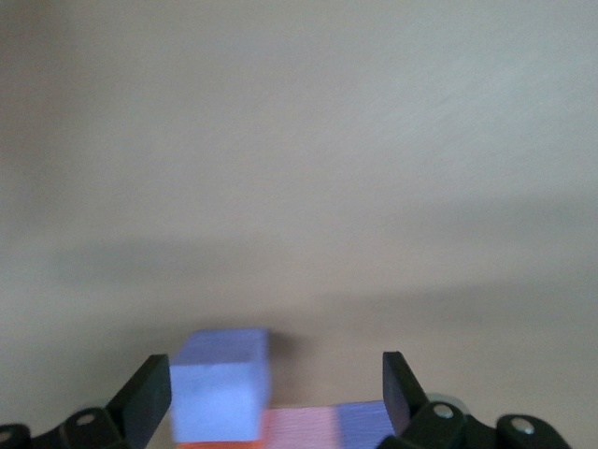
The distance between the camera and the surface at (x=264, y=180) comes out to 0.283 metres.
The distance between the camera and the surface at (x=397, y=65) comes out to 0.270 metres.
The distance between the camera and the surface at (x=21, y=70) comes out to 0.276 metres.
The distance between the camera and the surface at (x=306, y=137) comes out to 0.278 metres.
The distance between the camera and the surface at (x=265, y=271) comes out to 0.293 metres.
